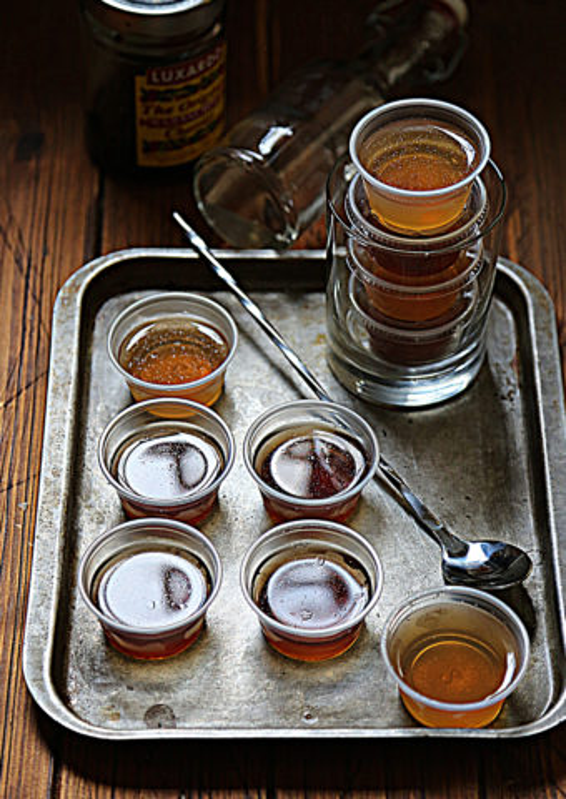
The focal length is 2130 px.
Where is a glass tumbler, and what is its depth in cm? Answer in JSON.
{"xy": [410, 295], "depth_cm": 92.4}
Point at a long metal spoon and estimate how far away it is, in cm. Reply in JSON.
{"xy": [453, 548], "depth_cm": 90.5}
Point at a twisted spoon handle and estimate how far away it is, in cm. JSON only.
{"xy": [323, 395], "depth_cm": 95.9}
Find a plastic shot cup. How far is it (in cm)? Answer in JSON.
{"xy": [455, 656], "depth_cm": 86.8}
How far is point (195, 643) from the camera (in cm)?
88.5
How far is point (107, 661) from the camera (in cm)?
87.7
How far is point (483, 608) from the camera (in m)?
0.875
